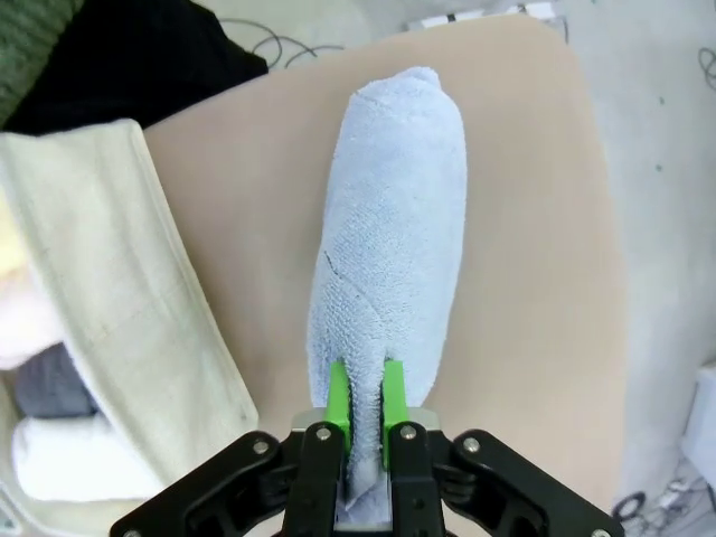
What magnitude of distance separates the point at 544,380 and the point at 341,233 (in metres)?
0.246

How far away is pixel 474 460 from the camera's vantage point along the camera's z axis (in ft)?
0.306

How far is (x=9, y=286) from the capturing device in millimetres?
210

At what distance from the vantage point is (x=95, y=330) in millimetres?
173

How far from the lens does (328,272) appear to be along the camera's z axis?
0.513 feet

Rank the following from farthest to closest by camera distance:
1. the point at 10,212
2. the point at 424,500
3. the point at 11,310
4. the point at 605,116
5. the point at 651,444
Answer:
the point at 651,444 → the point at 605,116 → the point at 11,310 → the point at 10,212 → the point at 424,500

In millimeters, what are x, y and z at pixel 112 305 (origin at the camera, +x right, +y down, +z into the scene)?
(-133, 15, 190)

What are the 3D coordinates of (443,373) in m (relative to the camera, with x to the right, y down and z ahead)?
(0.067, 0.075, 0.310)

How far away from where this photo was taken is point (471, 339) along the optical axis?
0.987 feet

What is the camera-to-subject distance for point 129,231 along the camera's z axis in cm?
22.1

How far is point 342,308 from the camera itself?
14.8 cm

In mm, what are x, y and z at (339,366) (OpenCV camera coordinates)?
(-7, 31, 140)

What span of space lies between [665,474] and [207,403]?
2305 millimetres

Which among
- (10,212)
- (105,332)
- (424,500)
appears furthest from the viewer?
(105,332)

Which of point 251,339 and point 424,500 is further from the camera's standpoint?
point 251,339

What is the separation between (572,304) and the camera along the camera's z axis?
0.957 ft

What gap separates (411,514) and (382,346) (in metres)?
0.072

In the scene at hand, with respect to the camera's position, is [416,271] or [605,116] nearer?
[416,271]

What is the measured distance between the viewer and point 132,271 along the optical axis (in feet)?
0.707

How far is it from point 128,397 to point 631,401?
1767 millimetres

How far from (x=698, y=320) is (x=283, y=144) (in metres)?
1.789

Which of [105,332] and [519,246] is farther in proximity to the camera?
[519,246]

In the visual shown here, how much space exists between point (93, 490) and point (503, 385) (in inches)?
14.14
